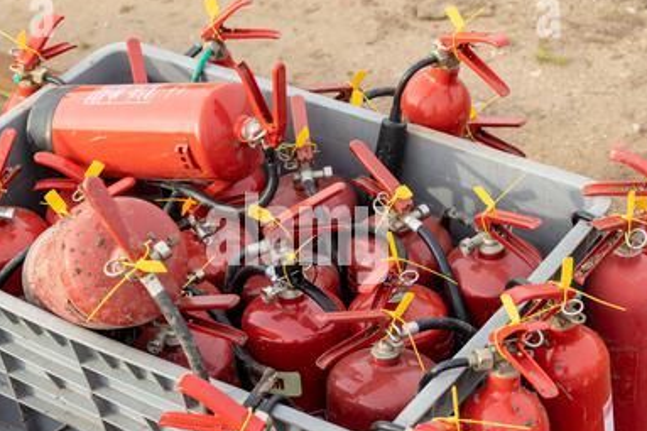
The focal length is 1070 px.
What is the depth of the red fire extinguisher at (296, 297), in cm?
173.5
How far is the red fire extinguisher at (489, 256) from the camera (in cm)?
184.6
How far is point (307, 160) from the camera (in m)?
2.049
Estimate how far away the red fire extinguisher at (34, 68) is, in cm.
220.7
